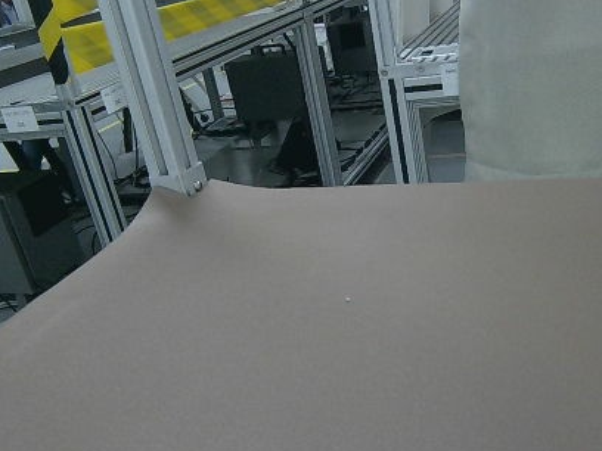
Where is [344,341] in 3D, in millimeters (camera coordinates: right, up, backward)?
(22, -59, -352)

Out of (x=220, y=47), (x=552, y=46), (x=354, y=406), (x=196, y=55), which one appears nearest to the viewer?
(x=354, y=406)

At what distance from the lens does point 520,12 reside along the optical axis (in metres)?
0.968

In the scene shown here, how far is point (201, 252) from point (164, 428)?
0.183m

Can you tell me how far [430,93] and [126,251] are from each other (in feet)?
2.337

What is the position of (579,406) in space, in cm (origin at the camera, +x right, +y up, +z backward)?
(11.2, -7.3, -26.9)

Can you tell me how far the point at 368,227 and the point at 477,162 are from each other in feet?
2.216

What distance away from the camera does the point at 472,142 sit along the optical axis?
1.083m

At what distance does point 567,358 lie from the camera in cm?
29.8

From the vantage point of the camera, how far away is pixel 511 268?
381 millimetres

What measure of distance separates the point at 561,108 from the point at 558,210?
635mm

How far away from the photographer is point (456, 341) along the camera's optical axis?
0.330 meters

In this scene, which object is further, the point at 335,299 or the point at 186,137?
the point at 186,137

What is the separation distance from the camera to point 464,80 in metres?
1.043

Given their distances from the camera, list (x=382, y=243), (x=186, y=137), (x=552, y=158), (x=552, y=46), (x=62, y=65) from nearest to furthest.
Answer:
(x=382, y=243), (x=186, y=137), (x=552, y=46), (x=552, y=158), (x=62, y=65)

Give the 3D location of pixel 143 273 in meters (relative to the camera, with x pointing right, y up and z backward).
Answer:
(-0.105, -0.032, -0.475)

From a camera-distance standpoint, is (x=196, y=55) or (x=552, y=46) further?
(x=196, y=55)

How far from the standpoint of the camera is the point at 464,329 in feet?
1.106

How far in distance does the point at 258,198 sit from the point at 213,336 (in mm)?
193

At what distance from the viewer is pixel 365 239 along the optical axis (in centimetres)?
45.5

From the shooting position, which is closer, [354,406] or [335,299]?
[354,406]

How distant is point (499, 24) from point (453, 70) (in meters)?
0.110

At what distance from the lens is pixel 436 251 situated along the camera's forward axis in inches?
16.49
